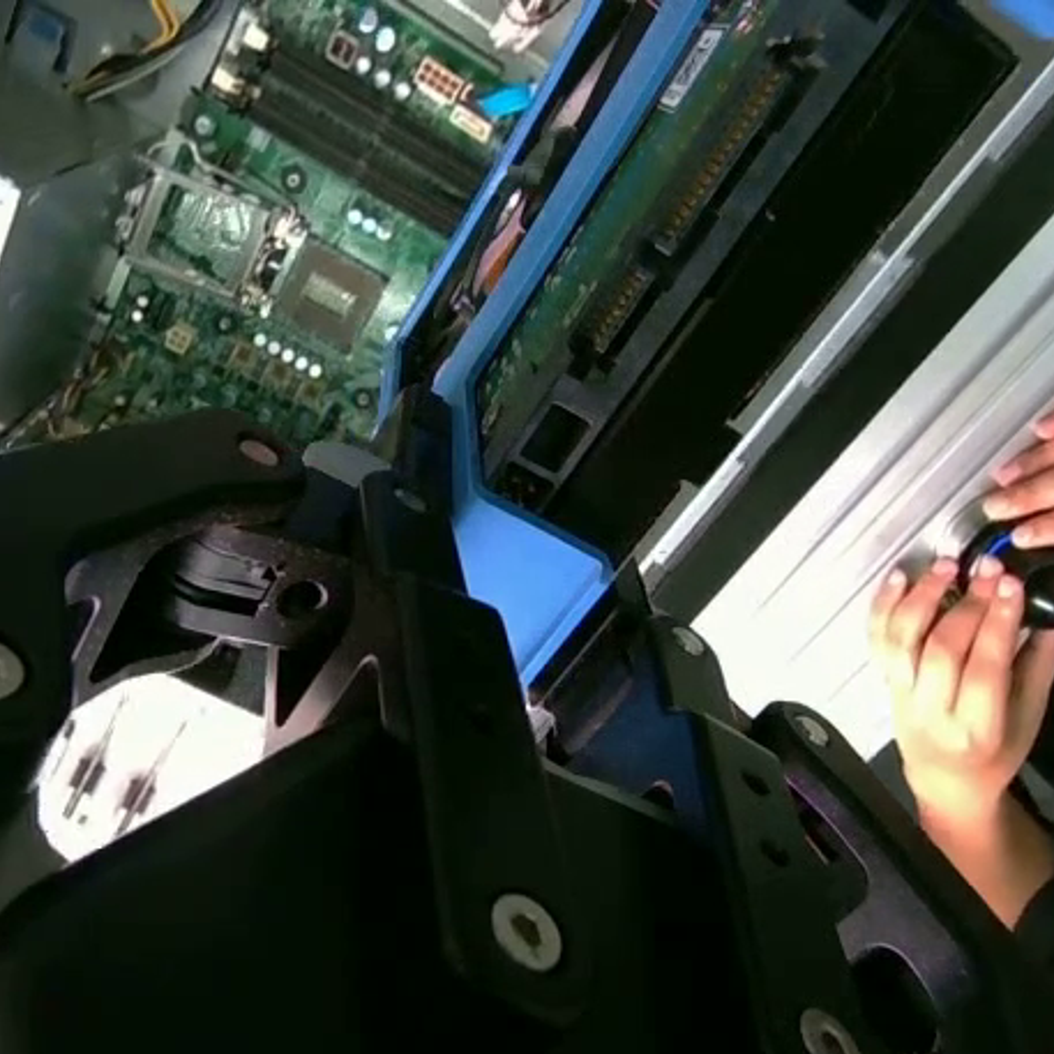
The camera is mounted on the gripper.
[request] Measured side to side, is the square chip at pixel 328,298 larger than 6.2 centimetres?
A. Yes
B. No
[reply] B. No
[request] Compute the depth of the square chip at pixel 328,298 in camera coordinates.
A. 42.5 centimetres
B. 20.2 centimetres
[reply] A. 42.5 centimetres
